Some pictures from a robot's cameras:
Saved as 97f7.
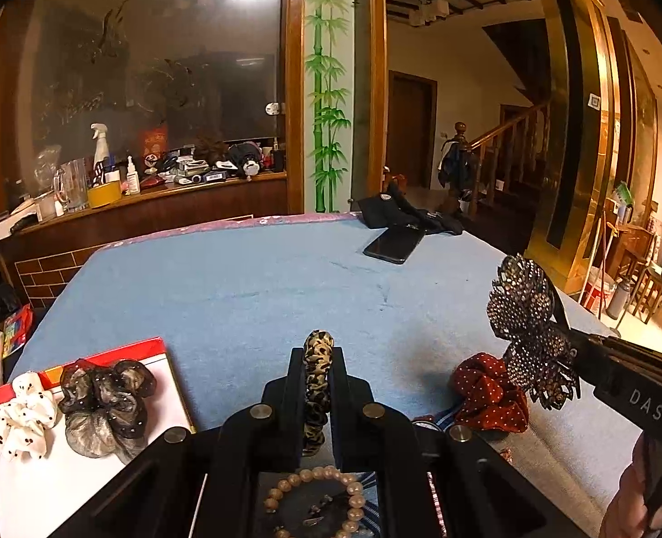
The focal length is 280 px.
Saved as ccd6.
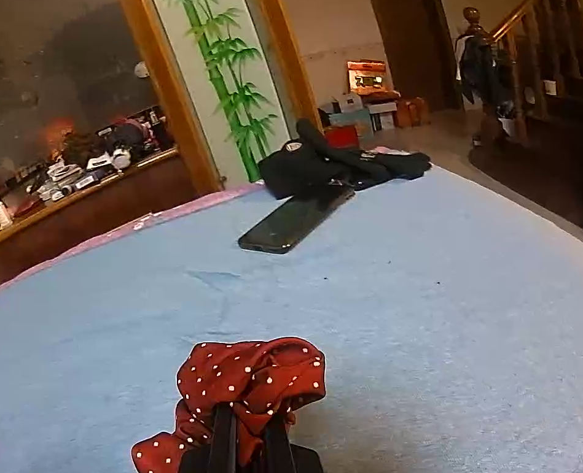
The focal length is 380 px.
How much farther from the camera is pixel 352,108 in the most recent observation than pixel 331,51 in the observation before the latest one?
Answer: 317.0 centimetres.
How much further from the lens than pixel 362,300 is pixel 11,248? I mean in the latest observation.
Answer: 38.5 centimetres.
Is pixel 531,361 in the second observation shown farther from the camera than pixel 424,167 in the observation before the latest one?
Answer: No.
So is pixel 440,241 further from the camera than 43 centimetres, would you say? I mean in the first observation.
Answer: Yes.
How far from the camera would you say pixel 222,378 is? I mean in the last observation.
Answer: 11.3 centimetres.
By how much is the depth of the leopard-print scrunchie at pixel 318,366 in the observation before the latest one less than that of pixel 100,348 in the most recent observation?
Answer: 21.4 centimetres.
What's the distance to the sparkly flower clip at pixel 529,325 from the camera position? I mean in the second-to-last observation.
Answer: 11.8 centimetres.
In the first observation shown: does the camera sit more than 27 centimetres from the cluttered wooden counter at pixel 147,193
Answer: Yes.
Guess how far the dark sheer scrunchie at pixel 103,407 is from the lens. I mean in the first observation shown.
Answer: 13.6 centimetres.
